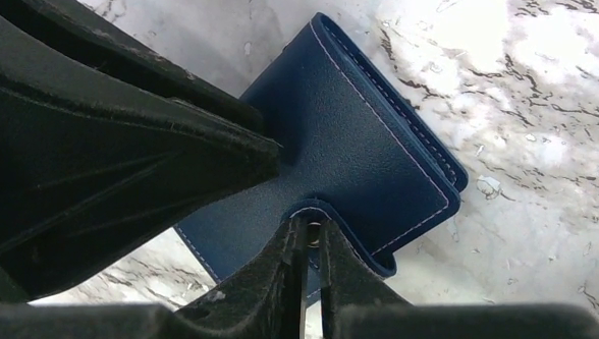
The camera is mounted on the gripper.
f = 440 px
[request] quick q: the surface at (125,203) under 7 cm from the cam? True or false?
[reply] False.
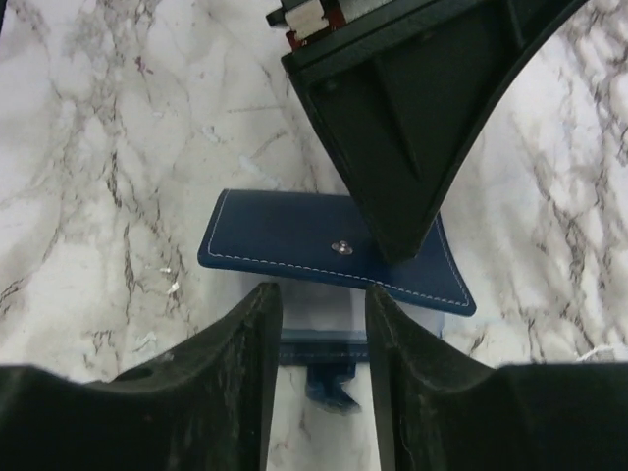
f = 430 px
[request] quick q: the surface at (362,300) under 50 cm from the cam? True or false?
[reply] True.
